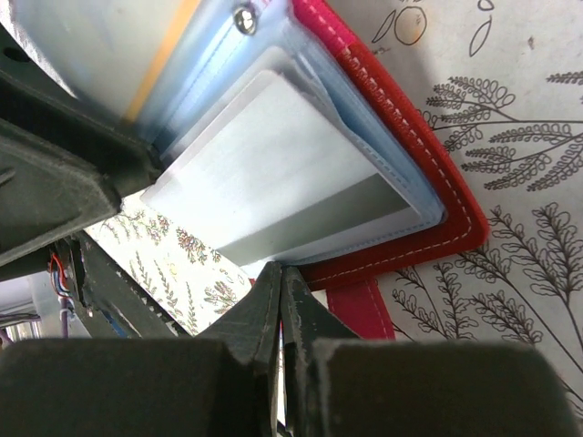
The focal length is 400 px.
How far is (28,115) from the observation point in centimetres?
13.9

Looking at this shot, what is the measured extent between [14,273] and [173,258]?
305mm

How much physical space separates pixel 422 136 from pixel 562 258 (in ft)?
0.136

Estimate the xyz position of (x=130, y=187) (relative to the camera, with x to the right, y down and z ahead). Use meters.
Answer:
(-0.055, -0.011, 0.134)

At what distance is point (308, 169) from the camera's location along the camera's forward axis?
0.107 m

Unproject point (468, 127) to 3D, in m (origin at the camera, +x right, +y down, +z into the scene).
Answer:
(0.043, -0.022, 0.096)

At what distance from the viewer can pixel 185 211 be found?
5.57 inches

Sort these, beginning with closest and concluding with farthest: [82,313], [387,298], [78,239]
1. [387,298]
2. [78,239]
3. [82,313]

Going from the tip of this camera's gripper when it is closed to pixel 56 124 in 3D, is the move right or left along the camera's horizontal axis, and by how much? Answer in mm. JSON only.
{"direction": "left", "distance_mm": 78}

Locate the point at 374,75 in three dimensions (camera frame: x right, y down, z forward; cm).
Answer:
(2.0, -3.5, 9.7)

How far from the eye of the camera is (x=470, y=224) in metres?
0.097

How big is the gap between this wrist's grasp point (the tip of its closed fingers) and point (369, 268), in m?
0.041

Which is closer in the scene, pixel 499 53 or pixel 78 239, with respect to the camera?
pixel 499 53

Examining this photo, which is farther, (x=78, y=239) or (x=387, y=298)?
(x=78, y=239)

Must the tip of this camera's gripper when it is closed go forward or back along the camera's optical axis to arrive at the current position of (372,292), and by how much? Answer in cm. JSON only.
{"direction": "back", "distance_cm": 2.5}

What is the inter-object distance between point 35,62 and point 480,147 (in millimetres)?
163

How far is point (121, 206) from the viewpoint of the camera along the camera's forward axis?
0.113 metres

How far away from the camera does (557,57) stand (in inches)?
3.17

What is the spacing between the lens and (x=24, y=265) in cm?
42.9

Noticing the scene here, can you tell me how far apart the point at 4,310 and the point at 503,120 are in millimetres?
889

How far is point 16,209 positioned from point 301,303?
0.098 metres

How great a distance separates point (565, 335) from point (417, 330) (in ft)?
0.126

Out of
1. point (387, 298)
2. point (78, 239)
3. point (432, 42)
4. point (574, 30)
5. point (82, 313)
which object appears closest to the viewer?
point (574, 30)

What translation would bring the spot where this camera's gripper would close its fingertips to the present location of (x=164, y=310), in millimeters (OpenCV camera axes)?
(-82, 42, 114)

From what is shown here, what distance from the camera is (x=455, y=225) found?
100 millimetres

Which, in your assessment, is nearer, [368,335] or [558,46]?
[558,46]

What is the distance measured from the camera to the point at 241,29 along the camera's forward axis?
94mm
